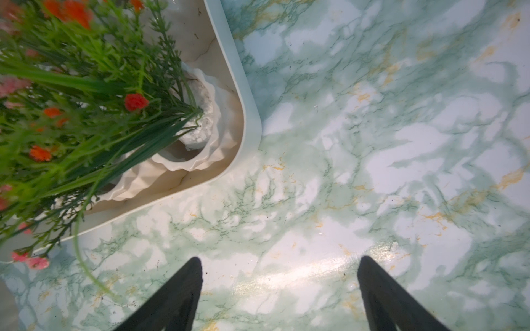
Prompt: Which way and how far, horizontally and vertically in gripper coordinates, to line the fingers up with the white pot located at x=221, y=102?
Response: 4.6 cm left and 6.0 cm up

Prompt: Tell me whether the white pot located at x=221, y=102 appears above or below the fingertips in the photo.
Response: Above

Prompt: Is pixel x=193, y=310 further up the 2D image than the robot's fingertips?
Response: No

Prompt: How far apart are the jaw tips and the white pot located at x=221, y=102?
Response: Roughly 12.2 cm

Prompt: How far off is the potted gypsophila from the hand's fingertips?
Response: Roughly 12.3 cm

